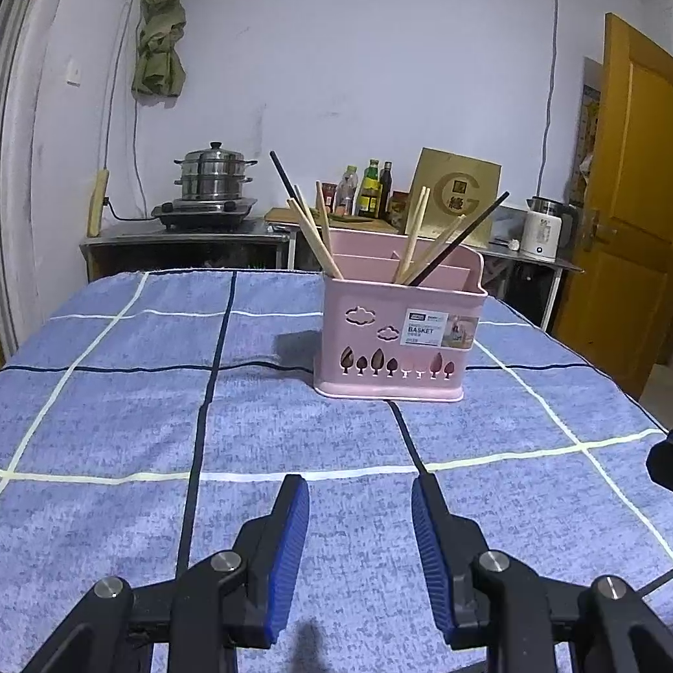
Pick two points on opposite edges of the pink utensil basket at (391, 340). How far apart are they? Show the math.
True span: about 13.8 cm
Edges: (323, 311), (475, 328)
Span in pixels = sqrt((475 - 323)^2 + (328 - 311)^2) = 153 px
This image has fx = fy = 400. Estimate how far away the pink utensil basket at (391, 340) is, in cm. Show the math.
Depth = focal length * true span / span in pixels = 400 * 13.8 / 153 = 36.1 cm
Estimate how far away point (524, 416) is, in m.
0.373
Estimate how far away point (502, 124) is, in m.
1.468
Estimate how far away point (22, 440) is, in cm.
23.7
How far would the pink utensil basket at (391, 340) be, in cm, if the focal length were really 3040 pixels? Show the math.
Depth = focal length * true span / span in pixels = 3040 * 13.8 / 153 = 274.2 cm
